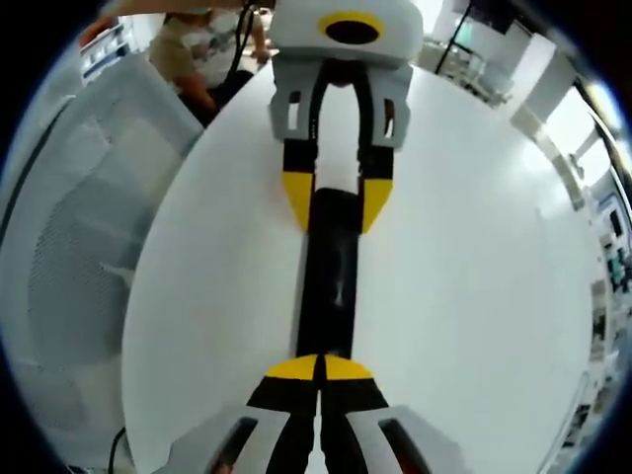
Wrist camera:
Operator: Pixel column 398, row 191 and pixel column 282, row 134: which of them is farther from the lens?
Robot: pixel column 398, row 191
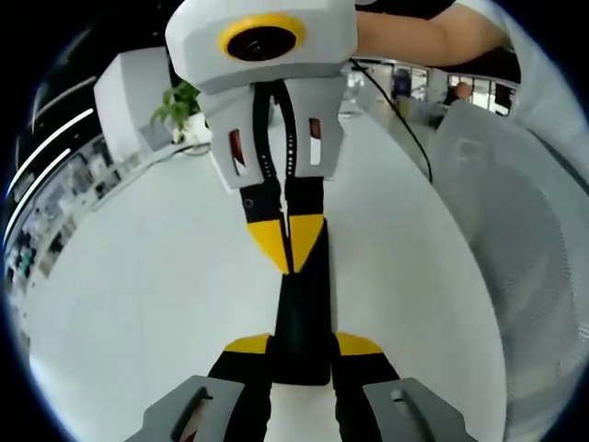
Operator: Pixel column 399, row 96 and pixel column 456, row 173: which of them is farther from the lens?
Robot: pixel column 399, row 96
